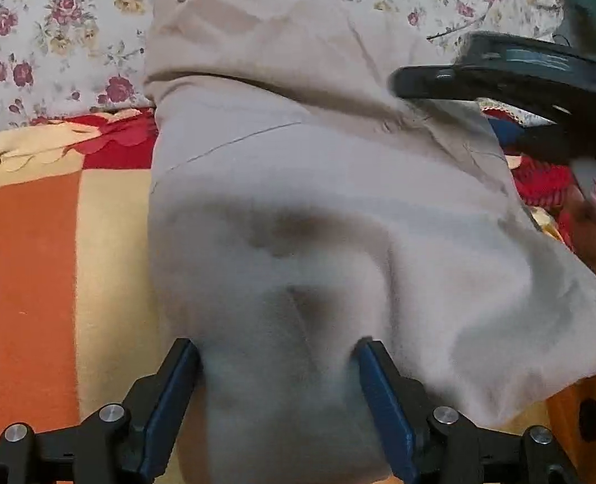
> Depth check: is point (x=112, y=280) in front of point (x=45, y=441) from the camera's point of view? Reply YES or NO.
NO
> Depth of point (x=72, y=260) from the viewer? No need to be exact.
Close to 16 cm.
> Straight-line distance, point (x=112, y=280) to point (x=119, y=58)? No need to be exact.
They're about 20 cm apart.
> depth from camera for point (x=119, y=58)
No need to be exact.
Point (x=119, y=58) sits about 23 cm away.
